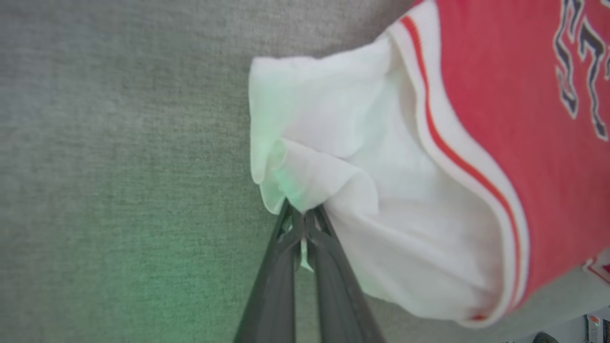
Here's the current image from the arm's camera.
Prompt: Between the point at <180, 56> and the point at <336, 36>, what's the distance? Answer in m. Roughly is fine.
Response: They're about 0.06 m apart.

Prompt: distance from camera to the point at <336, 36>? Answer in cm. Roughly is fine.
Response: The point at <336, 36> sits about 9 cm away.

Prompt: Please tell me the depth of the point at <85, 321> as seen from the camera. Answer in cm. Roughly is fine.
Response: Maybe 9 cm.

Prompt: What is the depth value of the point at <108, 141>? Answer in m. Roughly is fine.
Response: About 0.08 m.

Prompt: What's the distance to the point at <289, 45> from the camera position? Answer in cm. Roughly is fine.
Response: I'd say 9 cm.

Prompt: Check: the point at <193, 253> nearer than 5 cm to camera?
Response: no

